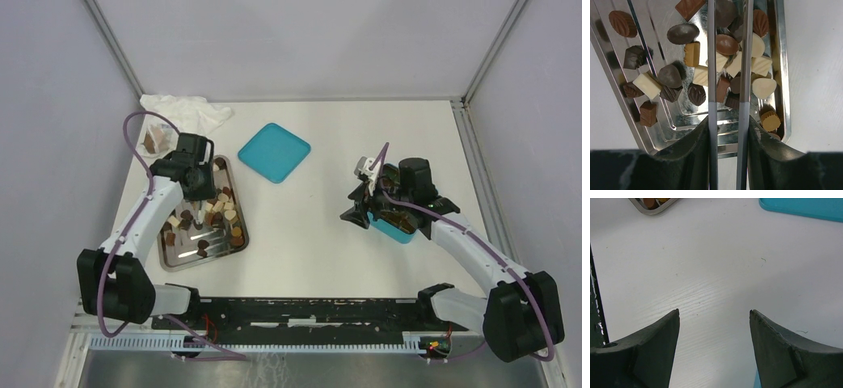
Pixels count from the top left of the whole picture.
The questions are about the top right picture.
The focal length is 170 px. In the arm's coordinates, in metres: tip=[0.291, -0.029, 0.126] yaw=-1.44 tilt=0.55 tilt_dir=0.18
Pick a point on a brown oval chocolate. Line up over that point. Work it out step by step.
Brown oval chocolate: pixel (726, 44)
Going straight down, the gripper lands at: (732, 85)
Gap right in the picture ≈ -0.006 m
Gap up in the picture ≈ 0.057 m
Picture right, in the arm's axes = (cos(yaw), sin(yaw)) = (cos(-1.44), sin(-1.44)) = (0.130, -0.991)
Picture up, in the arm's axes = (-sin(yaw), cos(yaw)) = (0.991, 0.130)
Move = gap right × picture right + gap up × picture up = -0.006 × (0.130, -0.991) + 0.057 × (0.991, 0.130) = (0.056, 0.013) m
Target = tip + move = (0.291, -0.029) + (0.056, 0.013) = (0.347, -0.016) m
Length of the move = √(0.056² + 0.013²) = 0.057 m
Lined up to begin with (within 0.02 m)? 0.057 ≥ 0.02, so no
